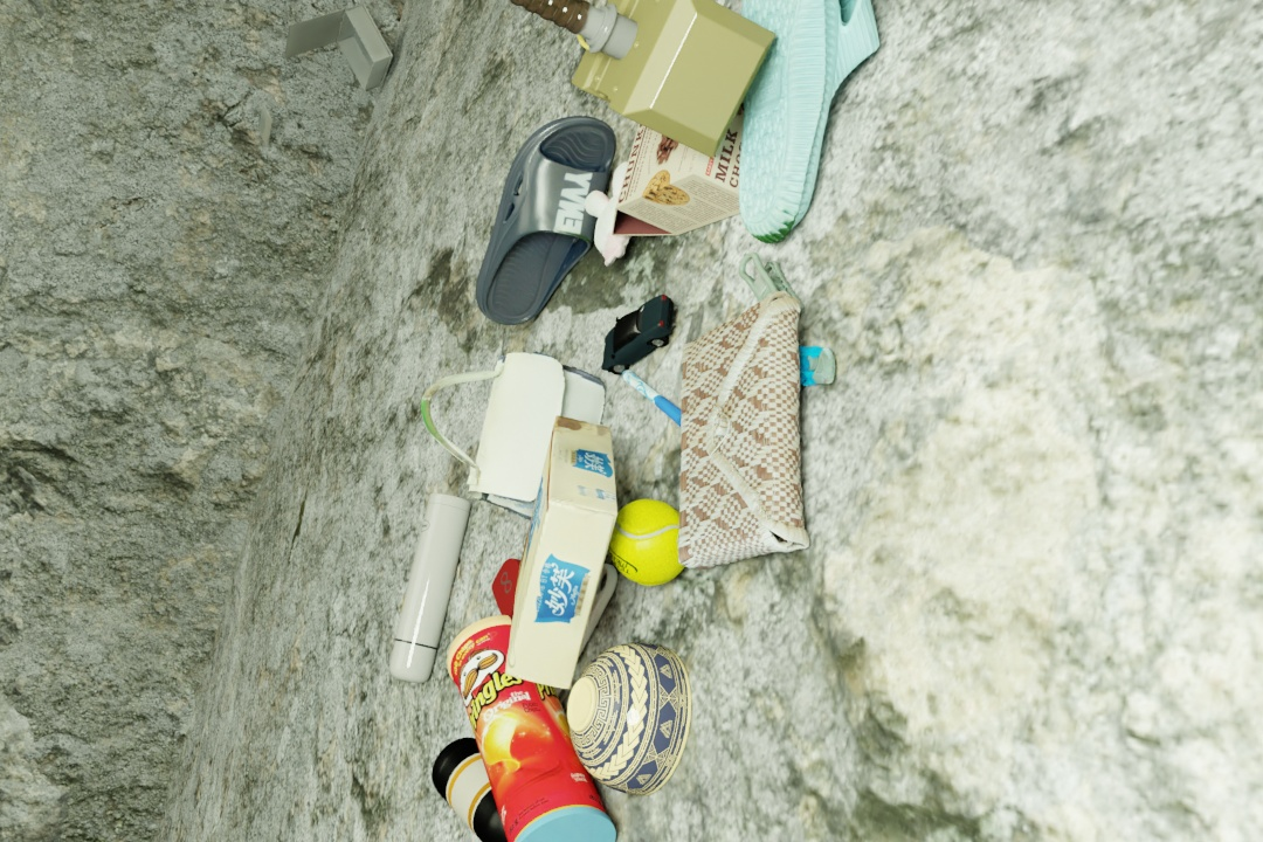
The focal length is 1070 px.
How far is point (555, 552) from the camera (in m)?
0.866
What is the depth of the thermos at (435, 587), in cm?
128.9
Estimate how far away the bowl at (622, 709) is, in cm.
80.9
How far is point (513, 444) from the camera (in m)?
0.992
